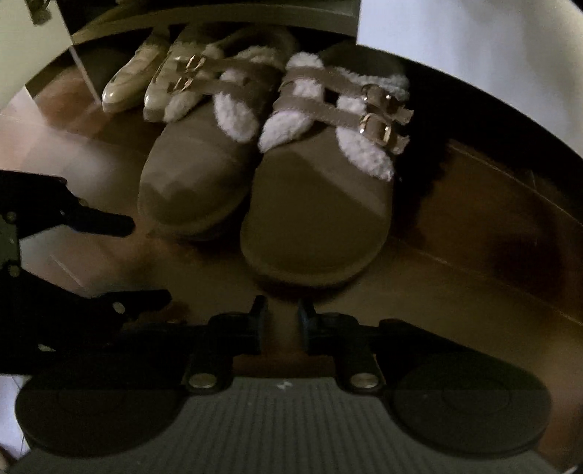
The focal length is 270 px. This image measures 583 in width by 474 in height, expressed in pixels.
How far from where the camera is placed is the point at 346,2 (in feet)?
0.455

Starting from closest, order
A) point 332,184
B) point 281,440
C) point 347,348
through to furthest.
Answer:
point 281,440
point 347,348
point 332,184

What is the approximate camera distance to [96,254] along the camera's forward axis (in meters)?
0.194

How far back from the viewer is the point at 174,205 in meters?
0.152

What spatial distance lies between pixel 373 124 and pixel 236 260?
5.02 inches

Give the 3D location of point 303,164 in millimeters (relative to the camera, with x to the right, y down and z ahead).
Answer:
(7, -39, 147)

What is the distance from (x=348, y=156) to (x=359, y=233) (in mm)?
43

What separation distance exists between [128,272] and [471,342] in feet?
0.856

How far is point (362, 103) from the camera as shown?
0.488 ft

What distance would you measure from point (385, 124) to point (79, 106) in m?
0.471

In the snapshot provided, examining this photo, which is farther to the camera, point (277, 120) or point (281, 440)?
point (277, 120)

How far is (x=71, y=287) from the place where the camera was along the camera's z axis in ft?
0.588

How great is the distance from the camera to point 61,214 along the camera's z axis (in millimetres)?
112

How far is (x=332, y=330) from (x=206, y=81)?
6.43 inches

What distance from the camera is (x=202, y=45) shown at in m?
0.233

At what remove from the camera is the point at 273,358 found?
160 millimetres

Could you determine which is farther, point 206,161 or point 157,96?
point 157,96

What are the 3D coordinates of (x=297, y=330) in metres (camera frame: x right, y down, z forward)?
(0.004, 0.059, 0.168)

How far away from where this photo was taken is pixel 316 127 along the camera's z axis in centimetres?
15.2

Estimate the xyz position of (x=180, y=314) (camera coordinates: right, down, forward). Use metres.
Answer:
(-0.076, 0.053, 0.173)

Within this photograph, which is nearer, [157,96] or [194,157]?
[194,157]

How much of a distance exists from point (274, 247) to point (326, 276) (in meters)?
0.032

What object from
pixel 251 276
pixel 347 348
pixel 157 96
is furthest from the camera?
pixel 157 96
